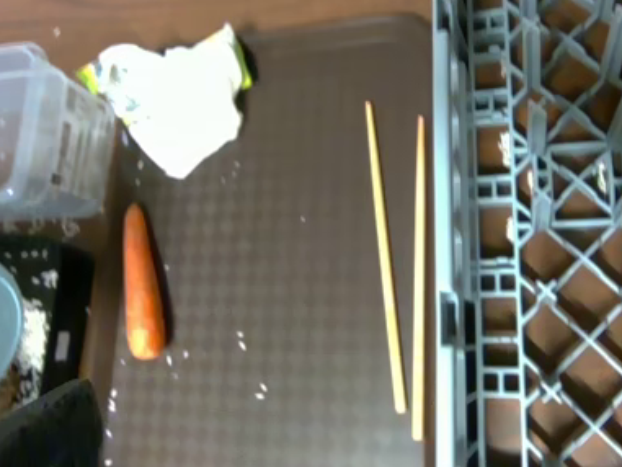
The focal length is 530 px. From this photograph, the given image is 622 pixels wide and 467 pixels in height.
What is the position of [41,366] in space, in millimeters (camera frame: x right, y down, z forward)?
(-217, 109, 465)

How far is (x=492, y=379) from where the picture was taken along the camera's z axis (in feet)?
1.136

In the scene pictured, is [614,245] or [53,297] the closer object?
[614,245]

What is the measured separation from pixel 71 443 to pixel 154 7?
0.540m

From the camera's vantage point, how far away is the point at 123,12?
56.5 centimetres

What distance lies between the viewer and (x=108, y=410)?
472 millimetres

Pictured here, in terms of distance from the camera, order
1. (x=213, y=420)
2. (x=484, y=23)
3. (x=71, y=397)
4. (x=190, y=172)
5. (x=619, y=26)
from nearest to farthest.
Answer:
1. (x=71, y=397)
2. (x=619, y=26)
3. (x=484, y=23)
4. (x=213, y=420)
5. (x=190, y=172)

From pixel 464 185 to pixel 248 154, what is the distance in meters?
0.208

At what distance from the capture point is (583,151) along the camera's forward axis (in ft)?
1.132

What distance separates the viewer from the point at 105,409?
0.474m

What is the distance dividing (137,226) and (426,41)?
0.290 m

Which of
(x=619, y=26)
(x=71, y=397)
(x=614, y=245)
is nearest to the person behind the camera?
(x=71, y=397)

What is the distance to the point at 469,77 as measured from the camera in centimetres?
37.4

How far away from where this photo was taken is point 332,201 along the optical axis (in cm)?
42.6

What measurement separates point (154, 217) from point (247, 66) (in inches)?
6.24

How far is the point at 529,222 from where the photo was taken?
1.156 feet

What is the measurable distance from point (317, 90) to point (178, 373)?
26.1 cm

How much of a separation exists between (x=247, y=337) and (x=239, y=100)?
20.6cm

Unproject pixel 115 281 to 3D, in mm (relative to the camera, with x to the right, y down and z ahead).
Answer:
(-171, 42, 495)

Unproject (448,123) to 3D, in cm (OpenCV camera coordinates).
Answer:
(8.0, -6.4, 30.0)

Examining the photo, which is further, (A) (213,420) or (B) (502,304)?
(A) (213,420)

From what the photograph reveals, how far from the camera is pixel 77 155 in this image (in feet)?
1.600

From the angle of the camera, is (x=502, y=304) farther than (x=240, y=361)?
No
